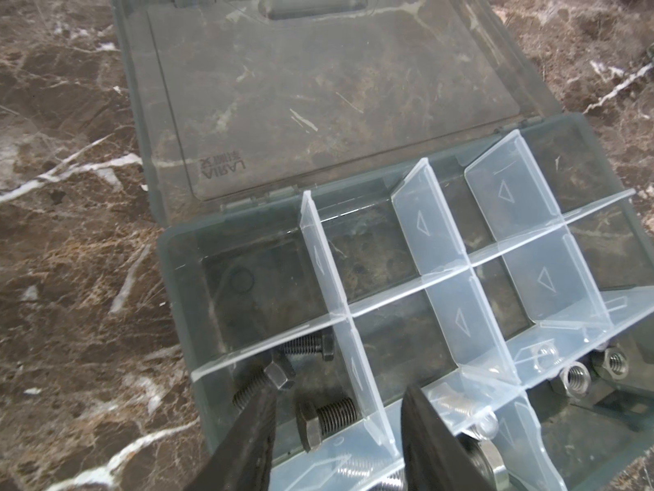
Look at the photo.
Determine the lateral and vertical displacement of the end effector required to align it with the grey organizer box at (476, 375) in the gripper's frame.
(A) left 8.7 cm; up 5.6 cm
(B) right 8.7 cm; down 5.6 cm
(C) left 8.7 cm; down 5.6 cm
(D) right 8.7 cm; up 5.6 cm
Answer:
B
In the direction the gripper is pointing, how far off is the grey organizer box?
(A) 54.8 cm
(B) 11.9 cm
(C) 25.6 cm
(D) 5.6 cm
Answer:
D
